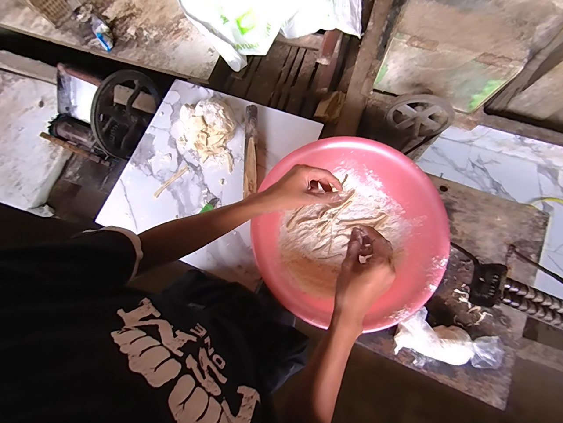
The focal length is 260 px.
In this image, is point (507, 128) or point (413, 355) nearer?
point (413, 355)

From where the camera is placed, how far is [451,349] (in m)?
0.546

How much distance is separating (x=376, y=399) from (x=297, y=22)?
1.811 meters

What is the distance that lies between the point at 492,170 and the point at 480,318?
49.52 inches

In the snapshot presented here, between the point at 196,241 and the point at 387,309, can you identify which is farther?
the point at 387,309

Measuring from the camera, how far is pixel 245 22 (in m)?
1.008

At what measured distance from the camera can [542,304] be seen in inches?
15.23

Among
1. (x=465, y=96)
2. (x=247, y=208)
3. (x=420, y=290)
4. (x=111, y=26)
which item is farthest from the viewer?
(x=111, y=26)

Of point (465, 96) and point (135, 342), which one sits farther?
point (465, 96)

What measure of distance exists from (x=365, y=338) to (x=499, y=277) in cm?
32.5

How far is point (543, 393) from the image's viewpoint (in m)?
1.245

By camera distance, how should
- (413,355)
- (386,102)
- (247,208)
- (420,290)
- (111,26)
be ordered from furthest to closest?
(111,26) > (386,102) > (413,355) > (420,290) > (247,208)

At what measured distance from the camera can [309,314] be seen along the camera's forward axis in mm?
537

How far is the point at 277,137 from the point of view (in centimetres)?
73.6

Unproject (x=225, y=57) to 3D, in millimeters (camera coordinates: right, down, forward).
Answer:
(-217, -602, 1018)

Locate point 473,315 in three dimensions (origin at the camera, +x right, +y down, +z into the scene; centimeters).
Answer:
(45.1, 24.3, 61.3)

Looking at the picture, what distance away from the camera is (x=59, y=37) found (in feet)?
3.636

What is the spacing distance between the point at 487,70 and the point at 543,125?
44.74 inches

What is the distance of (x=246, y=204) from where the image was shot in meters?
0.428

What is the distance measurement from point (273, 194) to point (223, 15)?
3.140 ft

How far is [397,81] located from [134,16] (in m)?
1.130

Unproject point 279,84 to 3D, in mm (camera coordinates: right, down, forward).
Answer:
(-7, -591, 1214)

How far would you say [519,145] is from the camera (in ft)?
4.667
